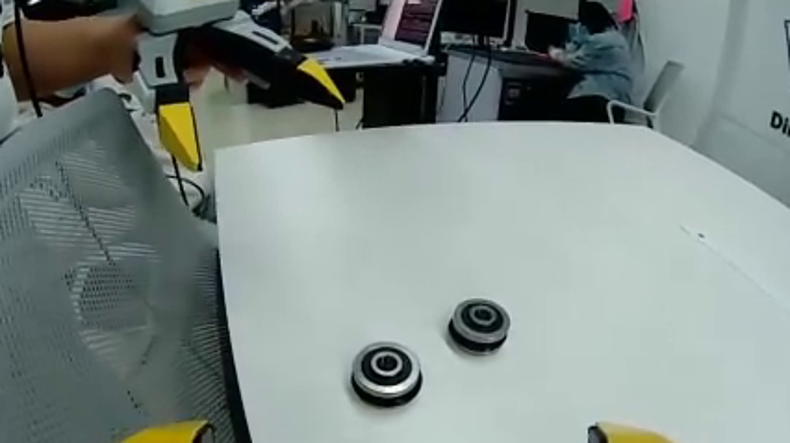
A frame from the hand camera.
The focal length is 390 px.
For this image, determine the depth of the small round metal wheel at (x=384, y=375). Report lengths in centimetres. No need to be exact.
22

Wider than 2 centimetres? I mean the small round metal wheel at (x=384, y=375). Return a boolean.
True

